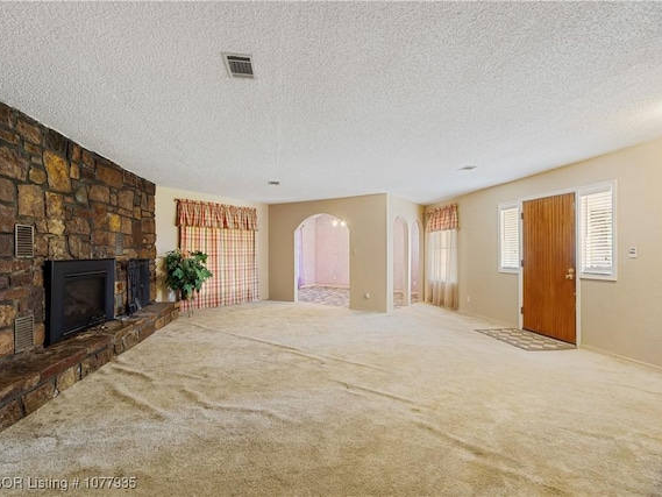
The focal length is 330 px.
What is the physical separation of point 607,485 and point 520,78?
2343 millimetres

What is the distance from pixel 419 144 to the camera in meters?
3.48

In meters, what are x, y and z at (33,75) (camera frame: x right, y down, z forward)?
(-1.91, -1.11, 2.11)

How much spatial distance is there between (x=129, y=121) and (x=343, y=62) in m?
2.06

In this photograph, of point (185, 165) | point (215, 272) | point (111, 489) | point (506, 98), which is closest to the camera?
point (111, 489)

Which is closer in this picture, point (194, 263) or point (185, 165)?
point (185, 165)

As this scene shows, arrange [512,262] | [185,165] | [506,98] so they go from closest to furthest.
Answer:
[506,98], [185,165], [512,262]

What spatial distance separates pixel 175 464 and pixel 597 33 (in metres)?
3.20

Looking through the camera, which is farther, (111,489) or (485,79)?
(485,79)

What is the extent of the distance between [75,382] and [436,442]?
9.70ft

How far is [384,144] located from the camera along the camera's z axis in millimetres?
3495

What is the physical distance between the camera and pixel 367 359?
359cm

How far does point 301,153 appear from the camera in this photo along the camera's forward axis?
3.78m

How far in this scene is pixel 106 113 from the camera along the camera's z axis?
271cm

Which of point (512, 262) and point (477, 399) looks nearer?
point (477, 399)

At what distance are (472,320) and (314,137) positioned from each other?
4299mm

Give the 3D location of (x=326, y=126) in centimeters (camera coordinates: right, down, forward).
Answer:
(-4, -109, 296)

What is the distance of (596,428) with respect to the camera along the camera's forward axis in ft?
7.25

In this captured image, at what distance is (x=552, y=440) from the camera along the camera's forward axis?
2.07 m

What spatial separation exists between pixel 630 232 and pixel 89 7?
496cm

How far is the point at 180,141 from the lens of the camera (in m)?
3.41

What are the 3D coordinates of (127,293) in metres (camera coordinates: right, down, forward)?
(-2.88, 0.64, 4.66)

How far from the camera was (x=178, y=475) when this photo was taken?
5.70ft
